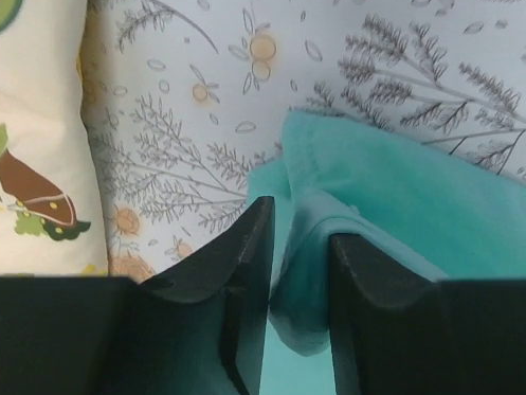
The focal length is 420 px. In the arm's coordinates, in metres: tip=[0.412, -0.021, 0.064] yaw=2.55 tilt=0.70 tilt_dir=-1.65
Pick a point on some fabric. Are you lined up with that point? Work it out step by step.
Fabric: pixel (34, 210)
Where the gripper would land if it went straight down: (316, 188)
Offset right in the image: about -0.160 m
Offset up in the image: about -0.032 m
Image right, in the arm's axes = (cos(yaw), sin(yaw)) = (cos(2.55), sin(2.55)) = (-0.830, 0.558)
Image up, in the arm's axes = (-sin(yaw), cos(yaw)) = (-0.558, -0.830)
Move = offset right * image right + offset up * image up = -0.160 * (-0.830, 0.558) + (-0.032) * (-0.558, -0.830) = (0.151, -0.063) m
Goal = tip + move = (0.412, -0.021) + (0.151, -0.063) = (0.563, -0.084) m
Distance to move = sqrt(0.151^2 + (-0.063)^2) = 0.164 m
Lined up (within 0.02 m)? 0.164 >= 0.02, so no
